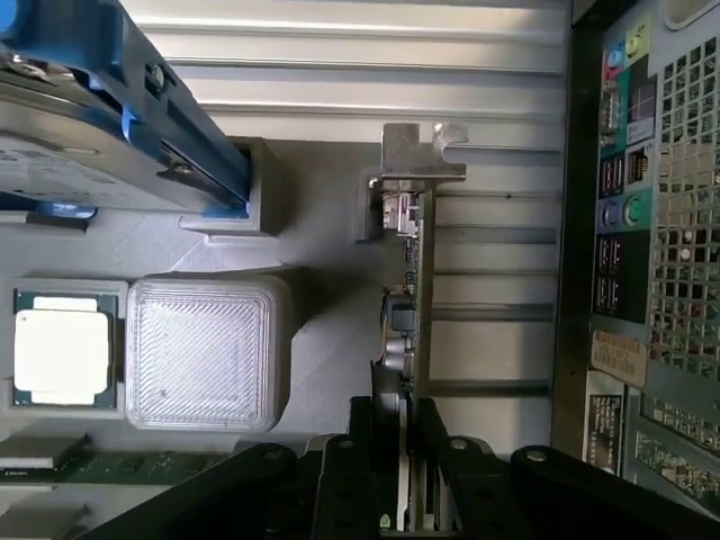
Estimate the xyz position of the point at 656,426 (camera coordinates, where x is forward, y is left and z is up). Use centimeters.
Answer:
(18.2, -12.4, -6.3)

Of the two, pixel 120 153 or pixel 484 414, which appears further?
pixel 484 414

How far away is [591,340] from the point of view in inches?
8.34

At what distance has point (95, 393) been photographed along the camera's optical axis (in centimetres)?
20.4

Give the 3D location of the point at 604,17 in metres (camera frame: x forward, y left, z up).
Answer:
(0.200, -0.112, 0.118)

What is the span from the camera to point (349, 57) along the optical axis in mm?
224

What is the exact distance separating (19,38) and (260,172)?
0.12 metres

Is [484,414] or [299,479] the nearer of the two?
[299,479]

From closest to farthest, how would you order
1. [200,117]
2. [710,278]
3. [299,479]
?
[299,479], [200,117], [710,278]

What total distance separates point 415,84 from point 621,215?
0.382 ft

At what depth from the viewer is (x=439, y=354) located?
0.753 feet

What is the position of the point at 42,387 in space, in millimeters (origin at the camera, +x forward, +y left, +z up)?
(202, 146, -52)

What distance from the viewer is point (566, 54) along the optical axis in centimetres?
22.3

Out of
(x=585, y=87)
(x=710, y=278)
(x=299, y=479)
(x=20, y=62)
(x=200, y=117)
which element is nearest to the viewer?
(x=20, y=62)

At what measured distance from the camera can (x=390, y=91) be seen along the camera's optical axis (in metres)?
0.23

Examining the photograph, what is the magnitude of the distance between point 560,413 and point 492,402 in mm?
33

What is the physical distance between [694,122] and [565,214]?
66 mm

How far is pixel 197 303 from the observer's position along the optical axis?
3.12 inches

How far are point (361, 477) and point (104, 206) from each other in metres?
0.18

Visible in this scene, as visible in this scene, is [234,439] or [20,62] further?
[234,439]

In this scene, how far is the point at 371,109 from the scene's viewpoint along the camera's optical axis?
225 millimetres

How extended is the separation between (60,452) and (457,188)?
0.23m

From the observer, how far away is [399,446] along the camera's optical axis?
0.429ft
